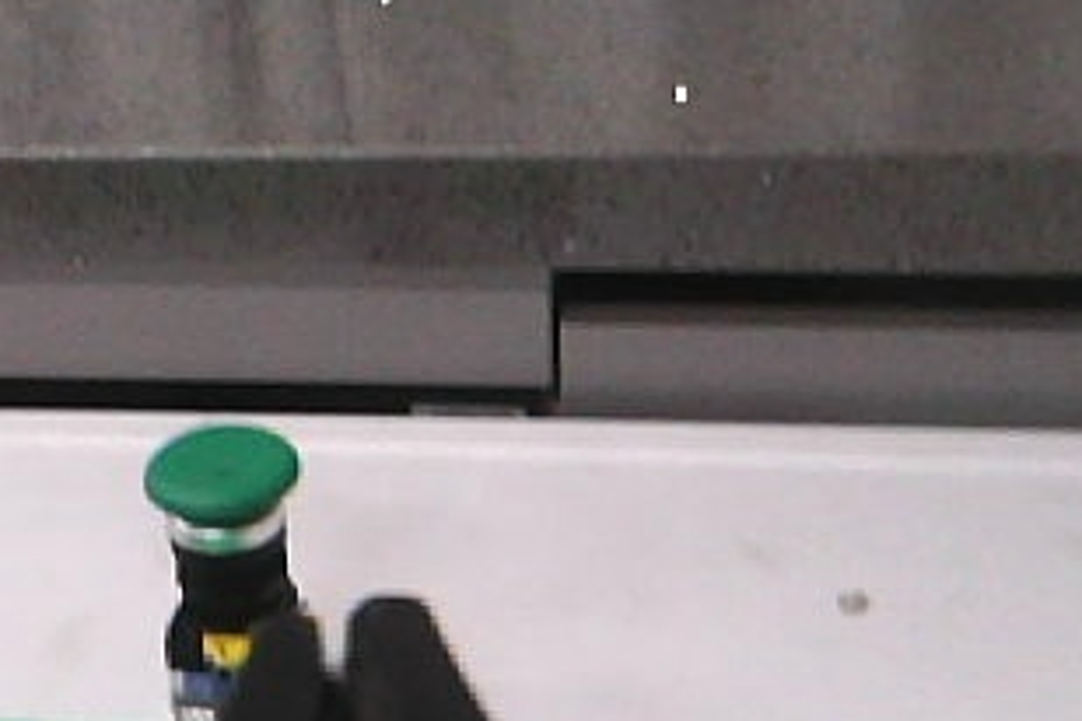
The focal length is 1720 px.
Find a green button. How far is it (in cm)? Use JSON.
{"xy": [222, 474], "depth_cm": 41.4}
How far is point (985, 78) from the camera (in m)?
0.553
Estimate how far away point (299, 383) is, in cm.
59.8
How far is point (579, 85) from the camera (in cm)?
57.7
